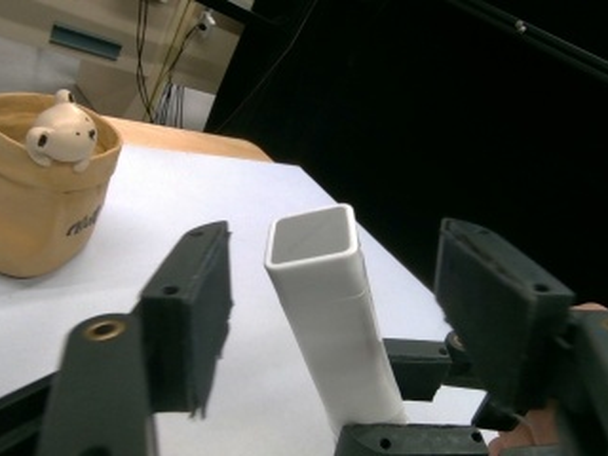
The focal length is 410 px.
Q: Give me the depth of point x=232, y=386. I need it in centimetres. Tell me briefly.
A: It's 23.8 cm away.
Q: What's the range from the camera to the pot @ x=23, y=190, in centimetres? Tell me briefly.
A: Roughly 19.4 cm.
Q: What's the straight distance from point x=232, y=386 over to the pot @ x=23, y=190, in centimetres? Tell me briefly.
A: About 15.2 cm.
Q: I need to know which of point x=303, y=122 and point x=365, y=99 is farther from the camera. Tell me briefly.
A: Point x=303, y=122 sits farther back.
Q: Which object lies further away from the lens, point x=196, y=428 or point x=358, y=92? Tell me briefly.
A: Looks like point x=358, y=92.
